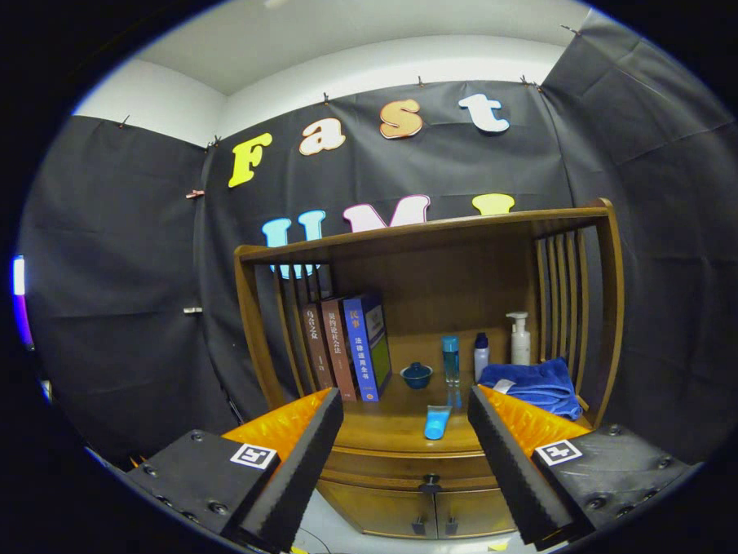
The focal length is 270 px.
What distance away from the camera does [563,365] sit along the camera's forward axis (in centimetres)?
37.9

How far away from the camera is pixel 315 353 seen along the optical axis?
554mm

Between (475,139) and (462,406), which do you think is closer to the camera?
(462,406)

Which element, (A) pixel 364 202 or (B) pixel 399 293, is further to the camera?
(A) pixel 364 202

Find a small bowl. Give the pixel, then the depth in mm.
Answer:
(416, 375), 563 mm

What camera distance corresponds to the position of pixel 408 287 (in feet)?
2.22

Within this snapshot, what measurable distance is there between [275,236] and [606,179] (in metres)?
1.43

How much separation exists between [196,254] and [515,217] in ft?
4.77

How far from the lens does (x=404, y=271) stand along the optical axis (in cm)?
68.0

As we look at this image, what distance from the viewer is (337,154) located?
112.0 cm

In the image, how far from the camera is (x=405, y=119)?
1041mm

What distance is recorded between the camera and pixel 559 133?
2.681 feet

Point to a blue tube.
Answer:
(437, 421)

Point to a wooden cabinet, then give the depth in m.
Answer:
(434, 321), 0.658 m

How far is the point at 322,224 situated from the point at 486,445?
3.680 feet

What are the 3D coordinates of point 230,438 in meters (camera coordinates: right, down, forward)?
(-0.060, 0.073, 0.078)

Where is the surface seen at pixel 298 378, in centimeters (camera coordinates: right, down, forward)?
(-14.9, 23.4, 49.4)

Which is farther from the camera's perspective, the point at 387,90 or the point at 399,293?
the point at 387,90

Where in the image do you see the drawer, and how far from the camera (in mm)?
(408,469), 315 mm

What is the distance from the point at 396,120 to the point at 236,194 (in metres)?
0.92

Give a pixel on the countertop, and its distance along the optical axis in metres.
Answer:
(384, 423), 0.437 metres

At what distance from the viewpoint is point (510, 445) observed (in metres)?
0.07

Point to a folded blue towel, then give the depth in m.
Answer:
(535, 385), 0.350 m
